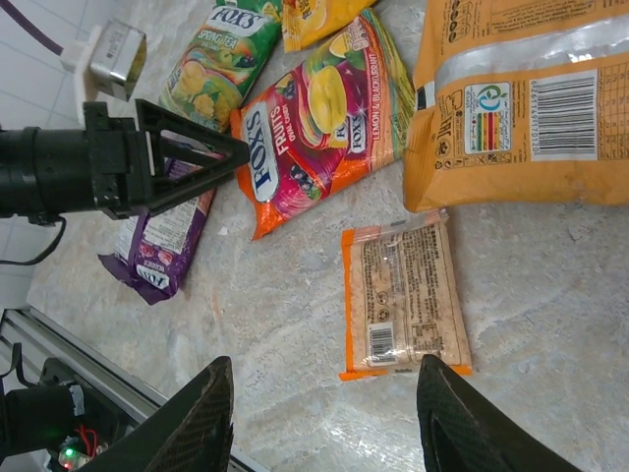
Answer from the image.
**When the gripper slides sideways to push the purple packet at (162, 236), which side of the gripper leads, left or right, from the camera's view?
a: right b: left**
b

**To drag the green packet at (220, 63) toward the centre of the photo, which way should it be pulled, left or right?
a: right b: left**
a

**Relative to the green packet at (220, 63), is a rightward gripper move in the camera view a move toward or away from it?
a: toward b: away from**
b

